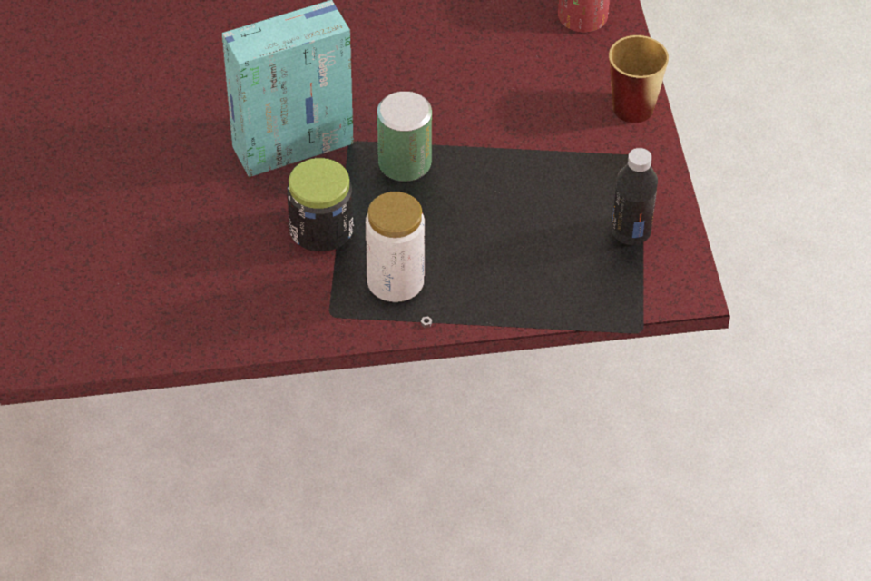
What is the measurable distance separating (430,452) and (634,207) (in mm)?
957

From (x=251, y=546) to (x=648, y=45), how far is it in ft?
3.66

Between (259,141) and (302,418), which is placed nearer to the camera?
(259,141)

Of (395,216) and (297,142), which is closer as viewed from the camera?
(395,216)

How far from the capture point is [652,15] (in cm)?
442.8

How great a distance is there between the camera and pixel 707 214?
13.428 feet

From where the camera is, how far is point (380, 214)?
9.229 feet

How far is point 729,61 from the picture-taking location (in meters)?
4.35

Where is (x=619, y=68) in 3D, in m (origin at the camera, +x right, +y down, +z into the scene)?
(0.261, -0.315, 3.108)

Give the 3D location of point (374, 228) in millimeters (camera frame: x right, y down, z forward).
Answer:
(-79, -80, 2809)

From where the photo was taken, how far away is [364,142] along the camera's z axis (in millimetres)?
3090

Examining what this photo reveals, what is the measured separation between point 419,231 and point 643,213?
318 millimetres

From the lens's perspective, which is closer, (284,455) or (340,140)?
(340,140)

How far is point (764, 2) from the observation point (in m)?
4.46

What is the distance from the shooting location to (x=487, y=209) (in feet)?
9.89

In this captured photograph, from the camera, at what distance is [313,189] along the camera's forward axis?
9.501ft

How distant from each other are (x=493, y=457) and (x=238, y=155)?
2.971 ft
